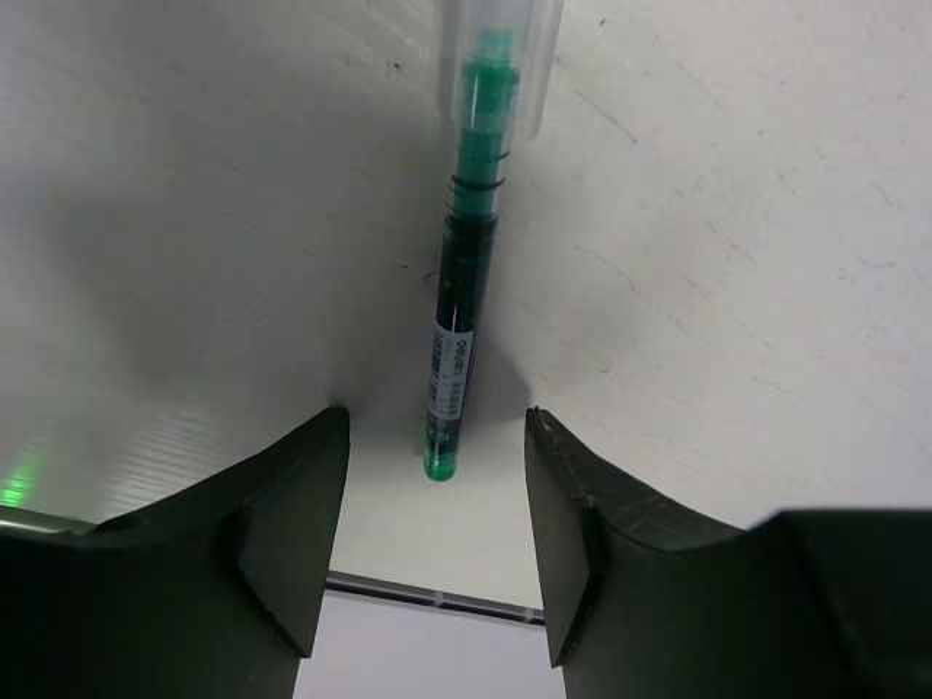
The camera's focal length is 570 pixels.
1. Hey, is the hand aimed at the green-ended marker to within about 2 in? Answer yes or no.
No.
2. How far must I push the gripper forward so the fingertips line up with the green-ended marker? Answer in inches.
0.3 in.
